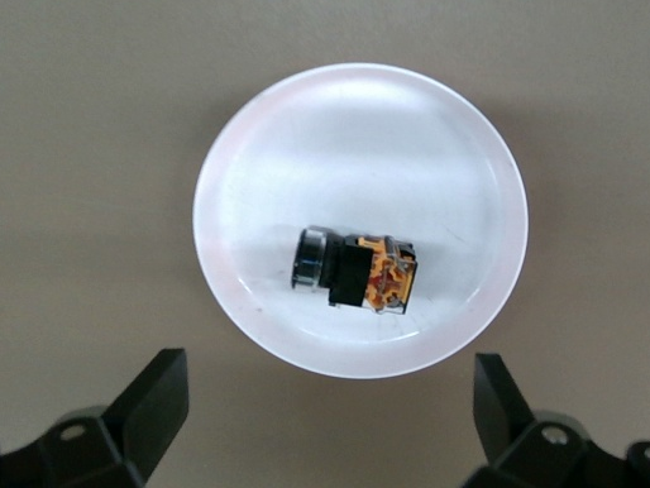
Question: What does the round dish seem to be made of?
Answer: White plastic

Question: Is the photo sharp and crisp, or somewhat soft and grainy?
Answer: It is somewhat soft and grainy.

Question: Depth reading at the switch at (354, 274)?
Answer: 26.7cm

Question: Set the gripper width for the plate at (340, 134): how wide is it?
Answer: 18.5cm

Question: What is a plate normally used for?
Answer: It is normally used for holding or serving food.

